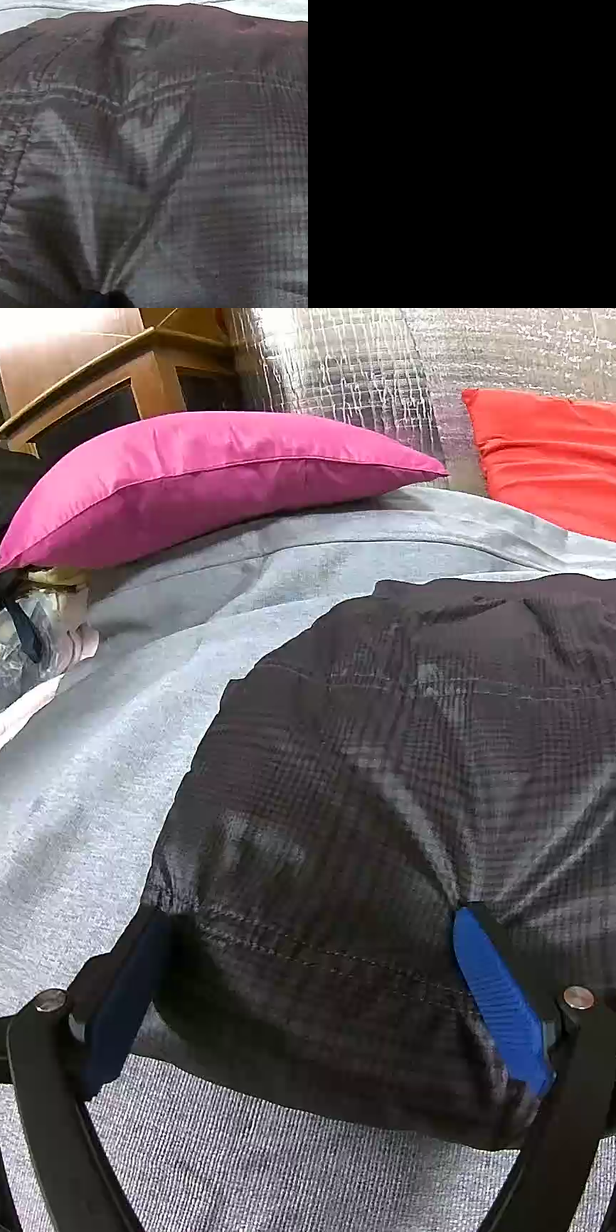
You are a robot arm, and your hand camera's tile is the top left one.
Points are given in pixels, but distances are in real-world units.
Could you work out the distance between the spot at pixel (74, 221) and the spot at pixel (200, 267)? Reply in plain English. About 0.047 metres apart.
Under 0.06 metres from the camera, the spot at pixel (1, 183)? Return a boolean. false
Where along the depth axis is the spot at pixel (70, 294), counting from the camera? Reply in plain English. The spot at pixel (70, 294) sits about 0.105 metres away.
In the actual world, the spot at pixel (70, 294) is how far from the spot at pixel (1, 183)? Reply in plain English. The distance is about 0.055 metres.
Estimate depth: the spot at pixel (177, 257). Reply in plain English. It's about 0.103 metres away.
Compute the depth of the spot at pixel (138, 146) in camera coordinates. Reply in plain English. I'd say 0.133 metres.
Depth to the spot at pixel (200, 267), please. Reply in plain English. The depth is 0.099 metres.
